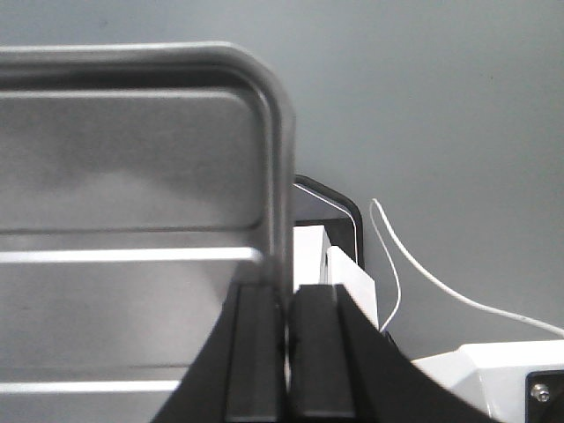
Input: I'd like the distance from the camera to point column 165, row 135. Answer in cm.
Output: 11.6 cm
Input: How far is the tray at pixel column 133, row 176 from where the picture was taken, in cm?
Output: 12.0 cm
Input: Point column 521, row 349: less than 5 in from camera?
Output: Nope
